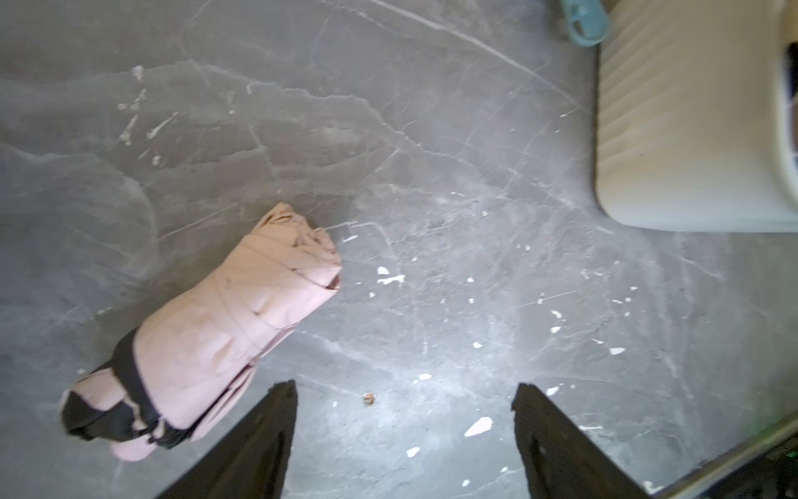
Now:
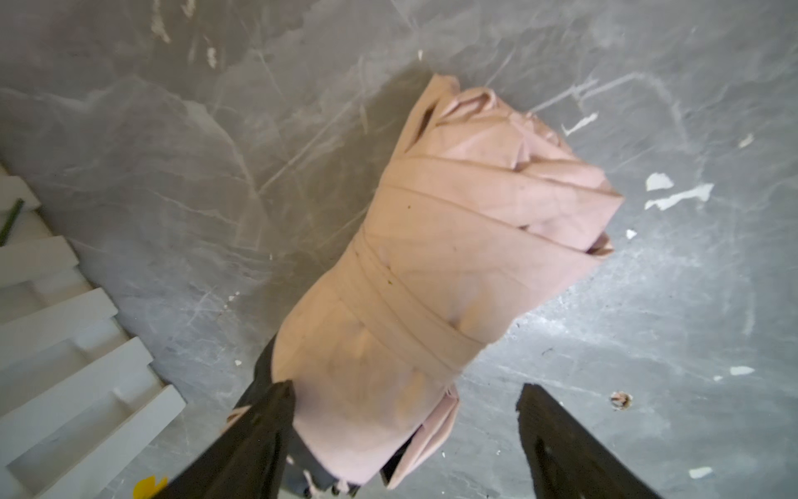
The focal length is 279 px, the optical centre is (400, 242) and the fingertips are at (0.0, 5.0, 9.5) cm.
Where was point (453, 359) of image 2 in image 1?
[250, 332]
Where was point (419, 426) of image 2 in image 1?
[228, 383]
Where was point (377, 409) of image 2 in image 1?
[199, 359]
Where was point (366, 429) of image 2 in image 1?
[189, 372]
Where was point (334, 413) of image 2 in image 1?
[170, 360]
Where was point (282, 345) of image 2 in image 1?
[147, 321]
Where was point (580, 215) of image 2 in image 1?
[318, 268]
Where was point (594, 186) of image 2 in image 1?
[327, 259]
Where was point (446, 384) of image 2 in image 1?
[248, 351]
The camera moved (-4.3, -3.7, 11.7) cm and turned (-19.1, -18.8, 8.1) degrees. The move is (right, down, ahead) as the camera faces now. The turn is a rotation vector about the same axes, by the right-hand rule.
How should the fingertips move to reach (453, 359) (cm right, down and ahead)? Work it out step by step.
Same point in image 1: (250, 332)
Lens distortion: small
With the camera's turn undone = (250, 332) rotated by (19.1, 18.8, -8.1) degrees = (364, 243)
Shift in y = 243 - 359 = -116 px
Pixels from centre = 243 - 242 = 1 px
Depth = (focal length * move down - pixels from centre * move ahead) / shift = (279 * (-3.7) - 1 * 11.7) / (-116) = (-1032.3 - 11.7) / (-116) = -1044 / (-116) = 9.0 cm
Right of the camera ≈ 1.7 cm
Down from the camera ≈ 3.5 cm
From the fingertips = (right, down, depth) - fingertips = (1.7, 3.5, 9.0) - (0.0, 5.0, 9.5) = (1.7, -1.5, -0.5) cm
Between the fingers? maybe
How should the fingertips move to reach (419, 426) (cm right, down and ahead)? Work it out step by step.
Same point in image 1: (228, 383)
Lens distortion: small
With the camera's turn undone = (228, 383) rotated by (19.1, 18.8, -8.1) degrees = (358, 282)
Shift in y = 282 - 426 = -144 px
Pixels from centre = 282 - 242 = 40 px
Depth = (focal length * move down - pixels from centre * move ahead) / shift = (279 * (-3.7) - 40 * 11.7) / (-144) = (-1032.3 - 468) / (-144) = -1500.3 / (-144) = 10.4 cm
Right of the camera ≈ 0.7 cm
Down from the camera ≈ 6.4 cm
From the fingertips = (right, down, depth) - fingertips = (0.7, 6.4, 10.4) - (0.0, 5.0, 9.5) = (0.7, 1.4, 0.9) cm
Between the fingers? maybe
